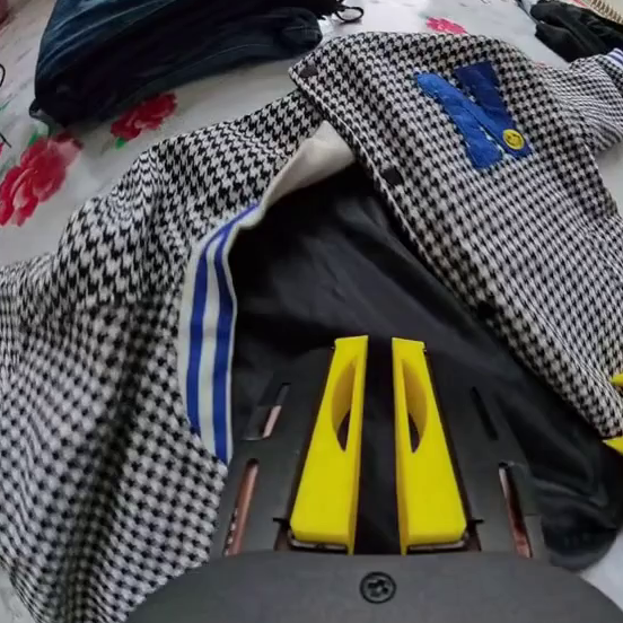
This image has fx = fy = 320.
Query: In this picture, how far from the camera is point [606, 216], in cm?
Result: Approx. 20.9 centimeters.
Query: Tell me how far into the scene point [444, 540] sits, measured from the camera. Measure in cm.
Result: Approx. 5.2 centimeters.
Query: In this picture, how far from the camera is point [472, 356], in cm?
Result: Approx. 17.0 centimeters.
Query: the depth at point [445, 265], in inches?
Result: Approx. 7.1 inches.
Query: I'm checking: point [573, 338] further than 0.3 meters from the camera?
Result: No.
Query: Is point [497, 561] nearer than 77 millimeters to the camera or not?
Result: Yes.
